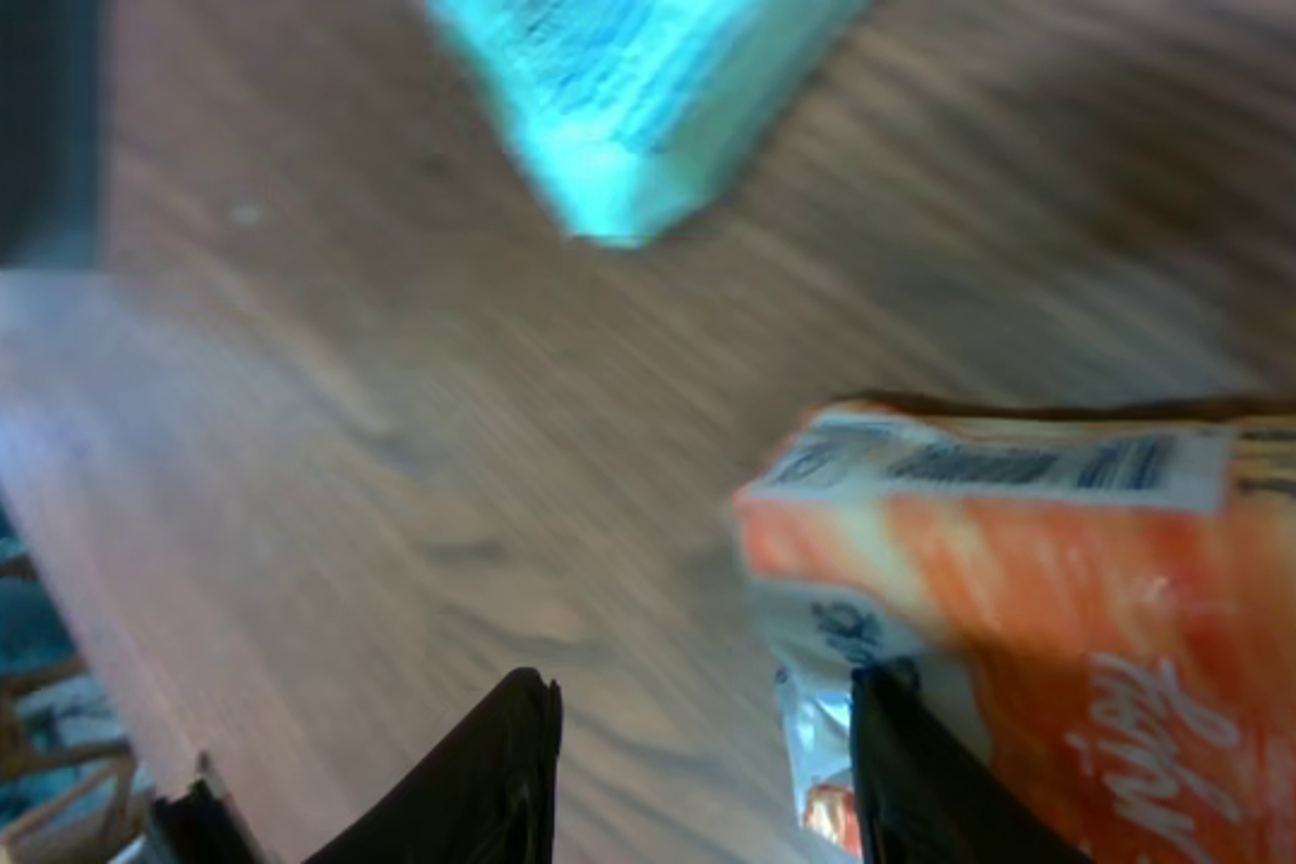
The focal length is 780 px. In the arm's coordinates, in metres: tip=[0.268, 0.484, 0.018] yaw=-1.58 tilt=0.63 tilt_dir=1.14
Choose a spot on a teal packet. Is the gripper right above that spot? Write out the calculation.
Teal packet: pixel (639, 87)
Spot straight below the gripper: (758, 686)
Error right in the picture ≈ -0.012 m
Error up in the picture ≈ 0.074 m
Picture right, in the arm's axes = (cos(yaw), sin(yaw)) = (cos(-1.58), sin(-1.58)) = (-0.009, -1.000)
Picture up, in the arm's axes = (-sin(yaw), cos(yaw)) = (1.000, -0.009)
Move = error right × picture right + error up × picture up = -0.012 × (-0.009, -1.000) + 0.074 × (1.000, -0.009) = (0.074, 0.011) m
Target = tip + move = (0.268, 0.484) + (0.074, 0.011) = (0.342, 0.495) m
Length of the move = √(0.074² + 0.011²) = 0.075 m
Lined up (within 0.02 m)? 0.075 ≥ 0.02, so no
